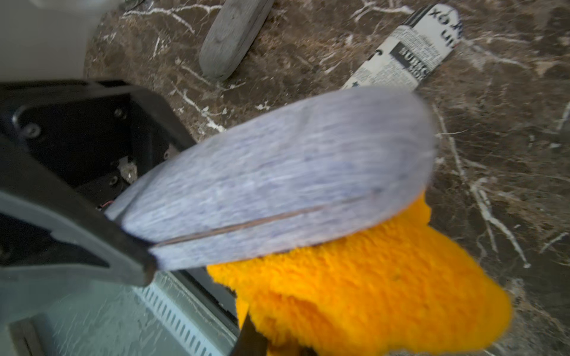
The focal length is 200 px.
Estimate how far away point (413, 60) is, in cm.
21.0
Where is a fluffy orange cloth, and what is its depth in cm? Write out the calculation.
Position in the image: (389, 288)
Endpoints: (263, 334), (477, 264)
Apparent size = √((477 - 263)² + (334 - 264)²) = 225 px
True size ≈ 6.5 cm
Depth = focal length × true size / apparent size = 200 × 6.5 / 225 = 5.8 cm
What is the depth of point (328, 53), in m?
0.277
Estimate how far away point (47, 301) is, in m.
0.418
